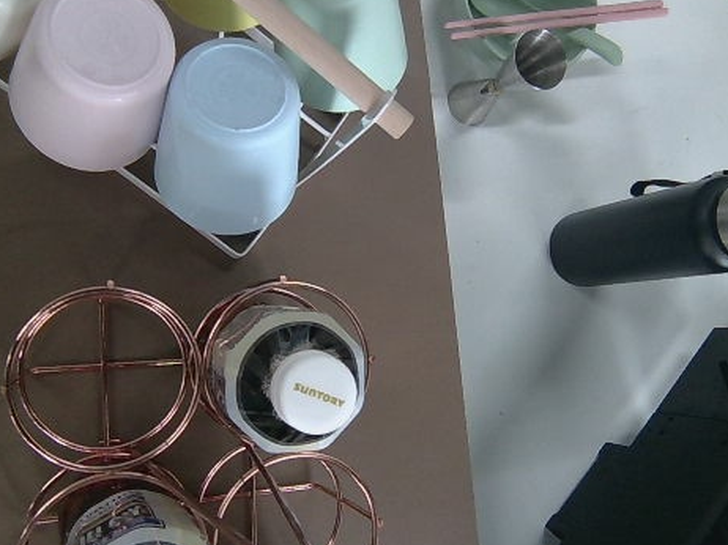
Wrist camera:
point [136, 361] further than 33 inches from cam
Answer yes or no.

no

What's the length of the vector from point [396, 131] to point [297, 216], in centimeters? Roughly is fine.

17 centimeters

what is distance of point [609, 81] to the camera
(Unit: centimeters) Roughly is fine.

72 centimeters

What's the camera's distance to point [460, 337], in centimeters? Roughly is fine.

64 centimeters

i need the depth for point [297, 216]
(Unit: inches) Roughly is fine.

20 inches

